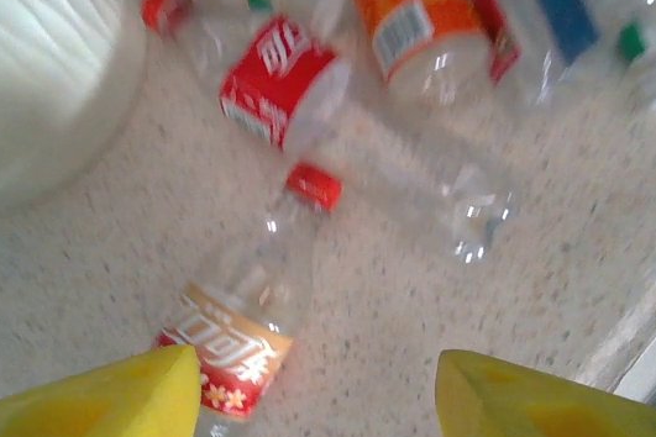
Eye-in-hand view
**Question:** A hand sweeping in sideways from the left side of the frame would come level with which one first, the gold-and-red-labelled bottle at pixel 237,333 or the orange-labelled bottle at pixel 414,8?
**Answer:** the gold-and-red-labelled bottle

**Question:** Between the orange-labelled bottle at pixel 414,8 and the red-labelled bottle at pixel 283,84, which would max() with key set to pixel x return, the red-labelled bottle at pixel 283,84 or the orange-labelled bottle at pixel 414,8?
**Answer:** the orange-labelled bottle

